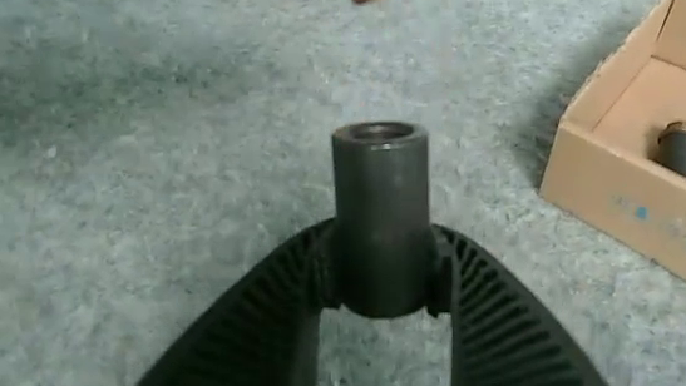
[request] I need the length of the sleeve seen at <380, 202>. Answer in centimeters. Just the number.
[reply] 4.0
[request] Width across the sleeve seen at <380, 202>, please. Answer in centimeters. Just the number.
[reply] 1.9
